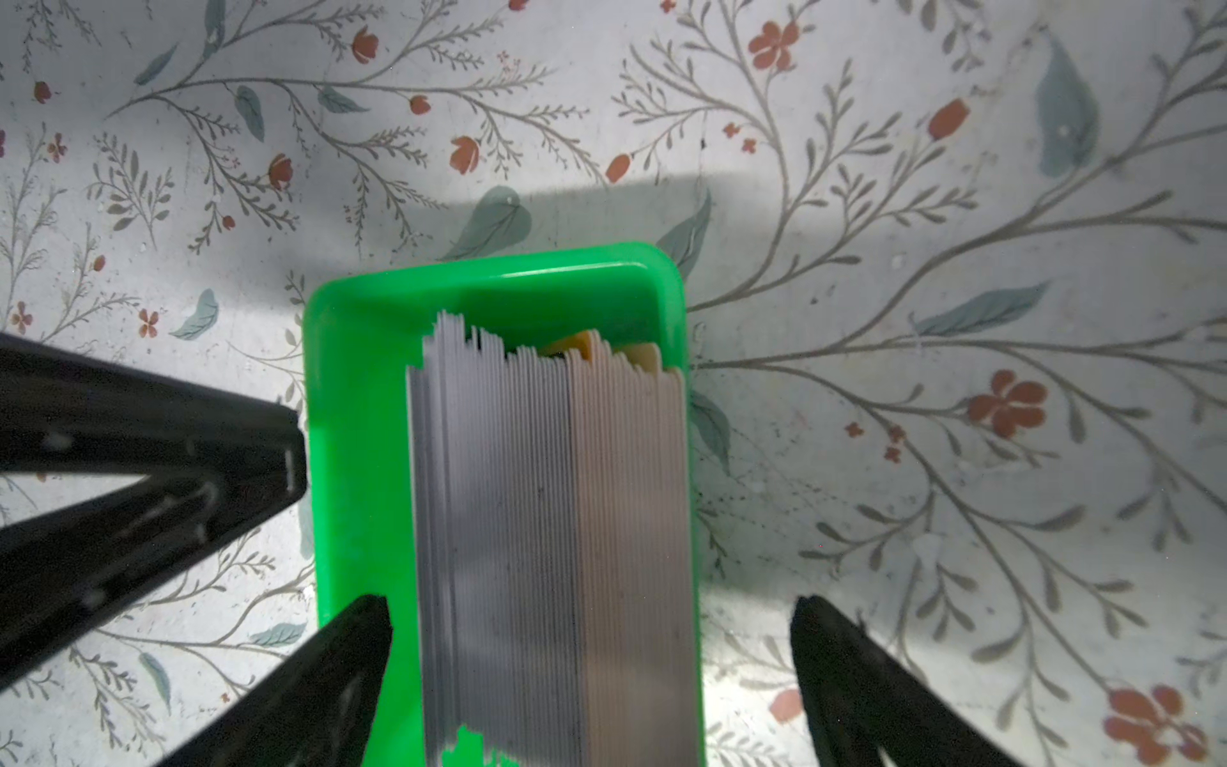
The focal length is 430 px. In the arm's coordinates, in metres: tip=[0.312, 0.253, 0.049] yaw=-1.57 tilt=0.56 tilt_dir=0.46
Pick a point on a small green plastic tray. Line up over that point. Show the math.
Small green plastic tray: pixel (364, 435)
Spot straight below the gripper: (587, 620)
Error right in the picture ~ -0.065 m
Error up in the picture ~ 0.036 m
Picture right, in the arm's axes = (cos(yaw), sin(yaw)) = (cos(-1.57), sin(-1.57)) = (0.001, -1.000)
Picture up, in the arm's axes = (-sin(yaw), cos(yaw)) = (1.000, 0.001)
Move = error right * picture right + error up * picture up = -0.065 * (0.001, -1.000) + 0.036 * (1.000, 0.001) = (0.036, 0.065) m
Goal = tip + move = (0.312, 0.253) + (0.036, 0.065) = (0.348, 0.318) m
Length of the move = sqrt(0.036**2 + 0.065**2) = 0.074 m
Already lined up (within 0.02 m)? 0.074 >= 0.02, so no
